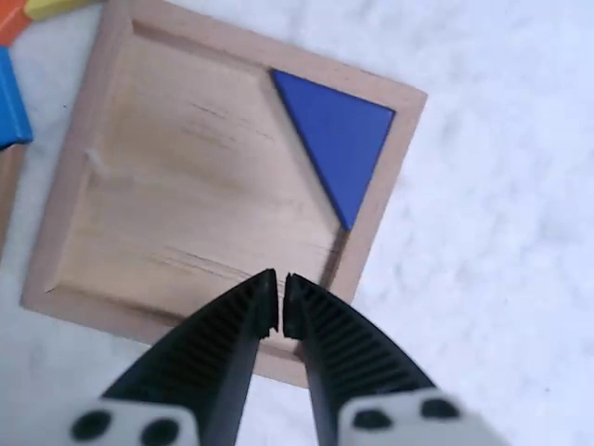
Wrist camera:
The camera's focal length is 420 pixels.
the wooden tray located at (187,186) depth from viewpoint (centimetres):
16
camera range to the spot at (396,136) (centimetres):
15
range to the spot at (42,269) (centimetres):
16
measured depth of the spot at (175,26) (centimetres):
15
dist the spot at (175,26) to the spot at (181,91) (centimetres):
2
